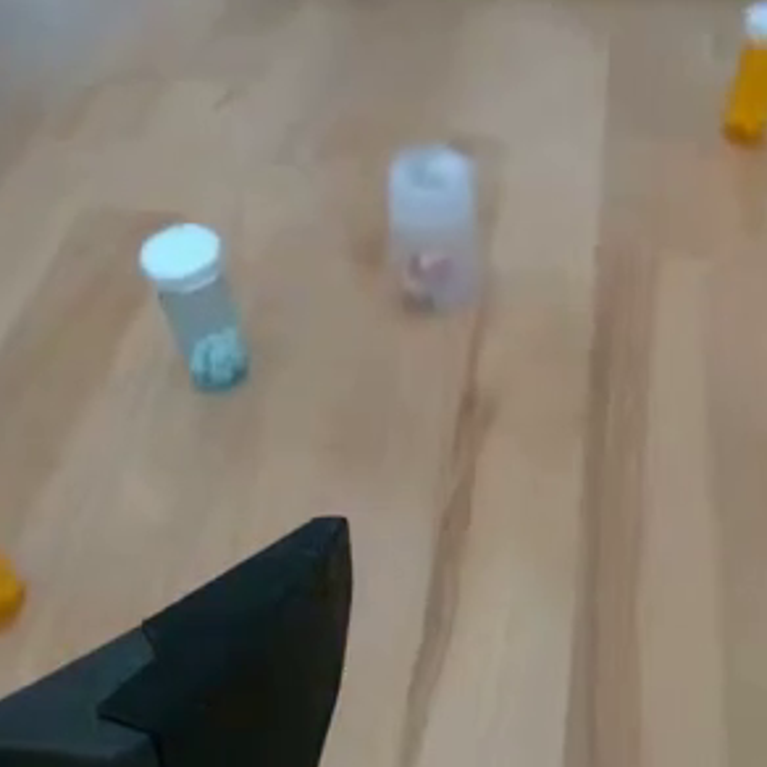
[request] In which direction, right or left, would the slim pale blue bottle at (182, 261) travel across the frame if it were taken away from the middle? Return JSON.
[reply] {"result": "left"}
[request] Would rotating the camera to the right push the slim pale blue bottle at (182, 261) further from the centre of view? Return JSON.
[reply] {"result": "yes"}
